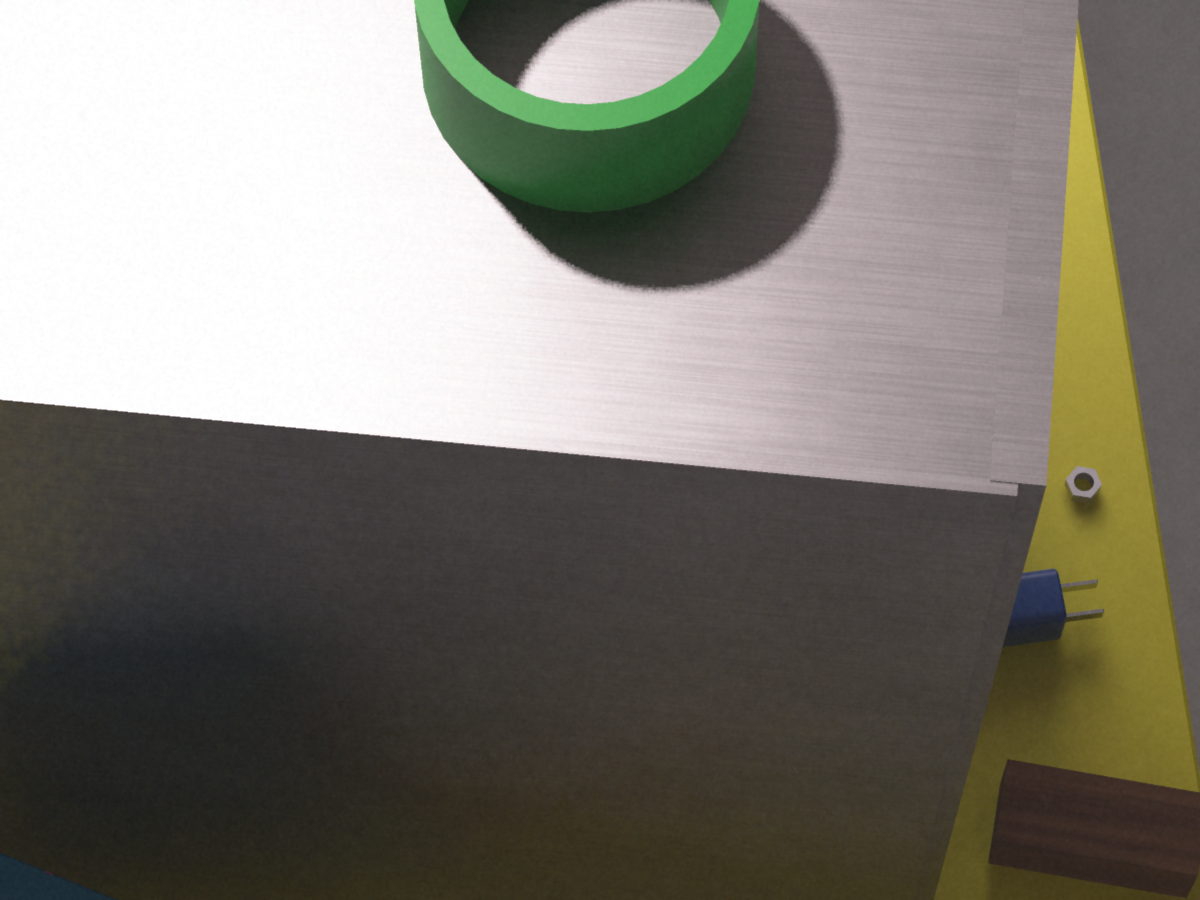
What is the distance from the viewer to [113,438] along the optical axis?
1024mm

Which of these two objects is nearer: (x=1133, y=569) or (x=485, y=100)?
(x=485, y=100)

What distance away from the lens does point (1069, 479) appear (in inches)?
61.78

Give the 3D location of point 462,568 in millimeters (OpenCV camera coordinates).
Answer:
(-39, 34, 1088)

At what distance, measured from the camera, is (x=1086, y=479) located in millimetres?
1576

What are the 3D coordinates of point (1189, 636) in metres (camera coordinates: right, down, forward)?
(0.351, 0.111, 2.274)

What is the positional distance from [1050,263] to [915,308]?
38 mm

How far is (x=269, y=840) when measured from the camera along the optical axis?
1.371 metres

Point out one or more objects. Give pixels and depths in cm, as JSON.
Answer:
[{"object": "block", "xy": [1097, 829], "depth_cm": 148.6}]

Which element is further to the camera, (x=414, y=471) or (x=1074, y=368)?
(x=1074, y=368)

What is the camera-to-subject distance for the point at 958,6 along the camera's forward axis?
104.9 centimetres

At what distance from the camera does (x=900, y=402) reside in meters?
1.004

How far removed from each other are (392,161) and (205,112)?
5.3cm

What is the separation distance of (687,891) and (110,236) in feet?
1.452

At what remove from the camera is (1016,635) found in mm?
1533

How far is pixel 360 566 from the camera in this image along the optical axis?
1.096m

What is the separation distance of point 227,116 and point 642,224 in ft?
0.384

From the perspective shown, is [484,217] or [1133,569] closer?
[484,217]
